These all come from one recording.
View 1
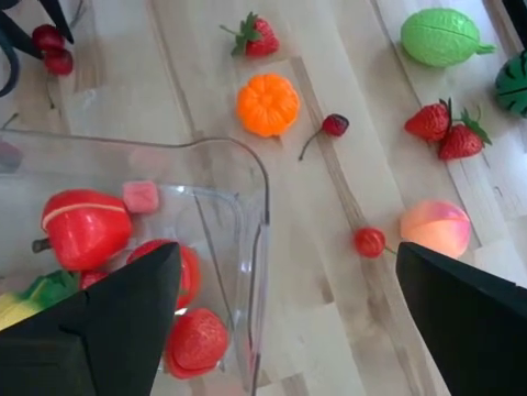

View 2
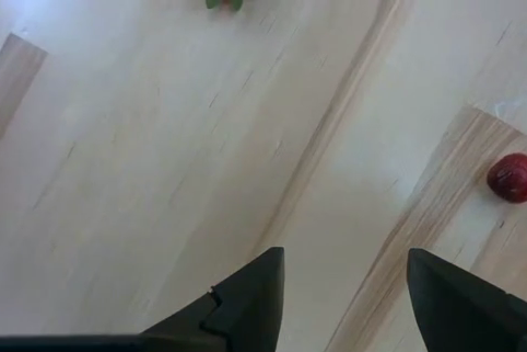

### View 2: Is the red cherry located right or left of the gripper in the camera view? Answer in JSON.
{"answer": "right"}

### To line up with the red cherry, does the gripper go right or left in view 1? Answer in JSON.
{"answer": "left"}

